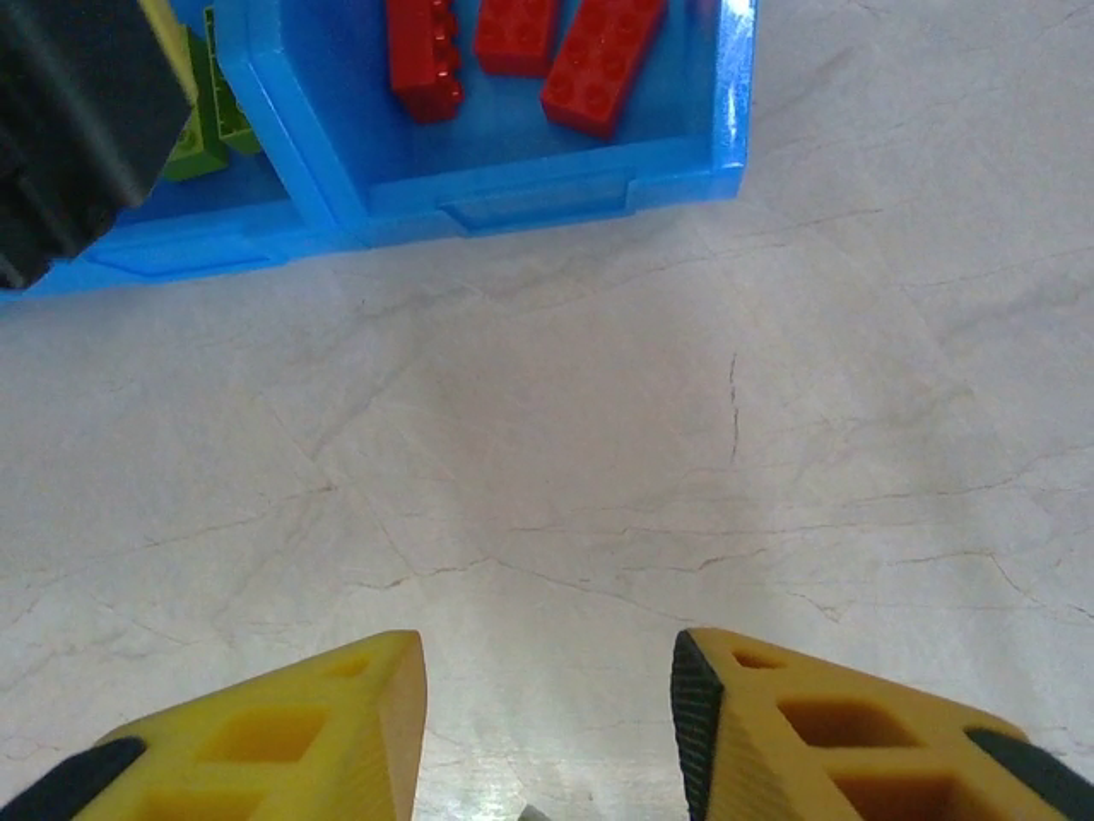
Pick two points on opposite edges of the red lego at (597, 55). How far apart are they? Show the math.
Physical size ≈ 3.3 cm
Opposite edges: (565, 41), (637, 73)
Size in the image = sqrt((637 - 565)^2 + (73 - 41)^2) = 79 px
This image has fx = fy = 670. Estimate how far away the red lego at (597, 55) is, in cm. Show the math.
Distance = focal length * physical size / size in the image = 670 * 3.3 / 79 = 28.0 cm
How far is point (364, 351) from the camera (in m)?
0.314
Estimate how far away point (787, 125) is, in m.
0.285
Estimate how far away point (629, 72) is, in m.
0.277
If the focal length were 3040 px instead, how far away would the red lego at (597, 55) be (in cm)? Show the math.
Distance = focal length * physical size / size in the image = 3040 * 3.3 / 79 = 127.0 cm
